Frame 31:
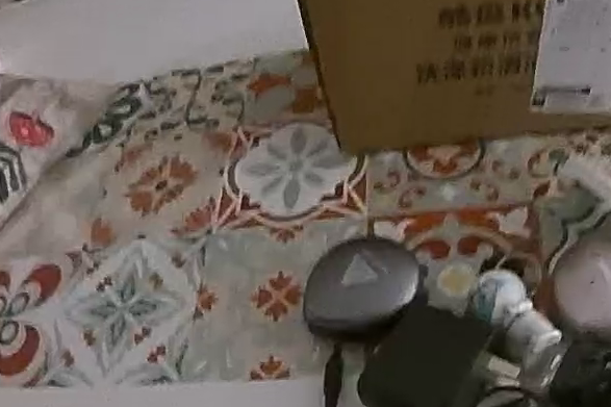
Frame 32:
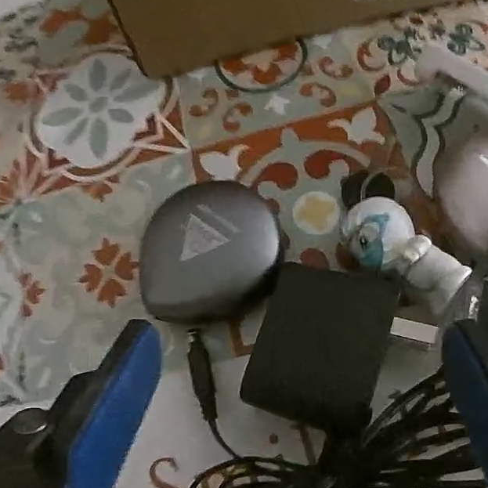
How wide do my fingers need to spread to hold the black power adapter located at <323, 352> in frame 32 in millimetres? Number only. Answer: 41
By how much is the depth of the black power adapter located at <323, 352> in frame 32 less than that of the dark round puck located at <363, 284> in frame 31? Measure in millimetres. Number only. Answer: 152
